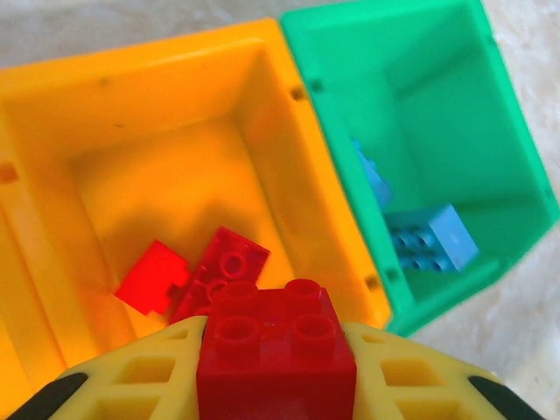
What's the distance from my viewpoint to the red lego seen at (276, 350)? Roughly 0.069 m from the viewpoint.
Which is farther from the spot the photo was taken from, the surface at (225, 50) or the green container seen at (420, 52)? The more distant is the green container seen at (420, 52).
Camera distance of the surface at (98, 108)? That's 0.145 m.
